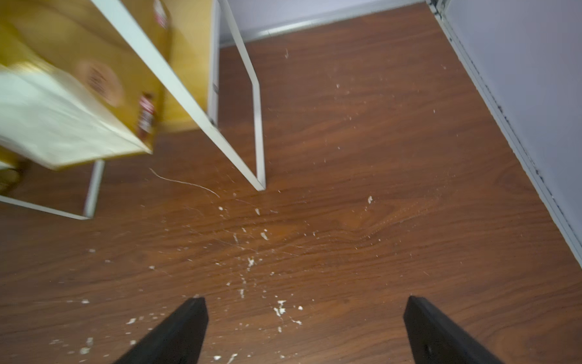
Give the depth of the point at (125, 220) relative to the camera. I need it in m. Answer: About 0.356 m.
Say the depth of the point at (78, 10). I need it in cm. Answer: About 12.9 cm.
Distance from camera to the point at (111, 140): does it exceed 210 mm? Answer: No.
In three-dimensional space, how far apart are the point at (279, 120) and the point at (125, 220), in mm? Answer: About 296 mm.
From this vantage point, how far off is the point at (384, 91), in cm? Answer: About 39.0 cm.
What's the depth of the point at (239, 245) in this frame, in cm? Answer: About 31.8 cm.
